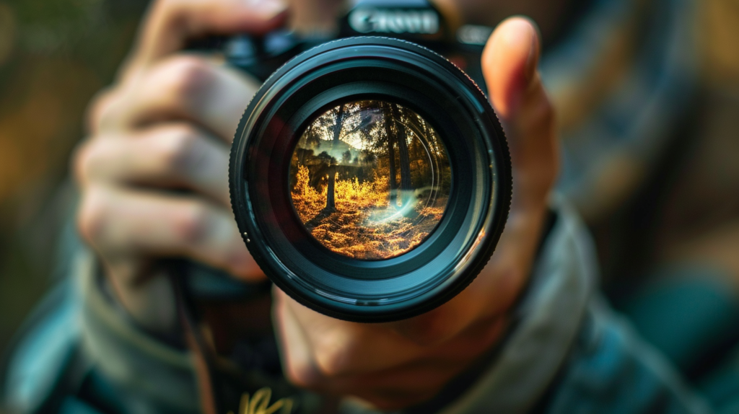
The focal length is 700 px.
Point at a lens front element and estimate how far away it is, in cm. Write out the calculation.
Location: (369, 180)
Endpoints: (293, 153), (444, 205)
Apparent size = √((444 − 293)² + (205 − 153)²) = 160 px
Physical size ≈ 4.7 cm
Depth = focal length × physical size ÷ apparent size = 700 × 4.7 ÷ 160 = 20.6 cm
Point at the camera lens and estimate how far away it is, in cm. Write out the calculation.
Location: (371, 179)
Endpoints: (309, 50), (431, 307)
Apparent size = √((431 − 309)² + (307 − 50)²) = 284 px
Physical size ≈ 8.2 cm
Depth = focal length × physical size ÷ apparent size = 700 × 8.2 ÷ 284 = 20.2 cm
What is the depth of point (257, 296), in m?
0.277
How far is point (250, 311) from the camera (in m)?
0.279
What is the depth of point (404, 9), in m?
0.271
